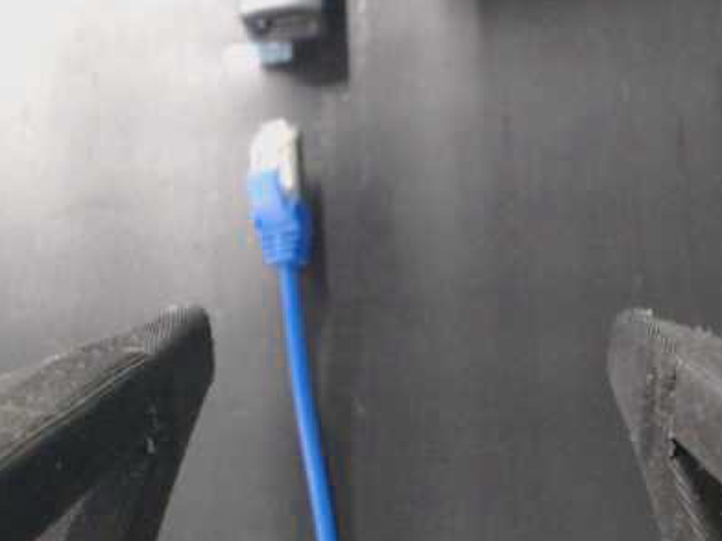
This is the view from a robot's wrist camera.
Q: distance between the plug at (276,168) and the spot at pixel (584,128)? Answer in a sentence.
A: It's about 3.2 in.
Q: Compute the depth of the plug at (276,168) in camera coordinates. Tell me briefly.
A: Around 11.4 in.
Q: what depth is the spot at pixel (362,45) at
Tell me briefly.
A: Somewhere near 12.6 in.
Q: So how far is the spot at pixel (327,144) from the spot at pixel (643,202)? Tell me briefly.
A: 3.2 in
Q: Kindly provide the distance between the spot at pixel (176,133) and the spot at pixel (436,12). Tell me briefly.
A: 3.0 in
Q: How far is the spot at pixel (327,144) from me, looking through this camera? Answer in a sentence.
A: Its depth is about 12.3 in.
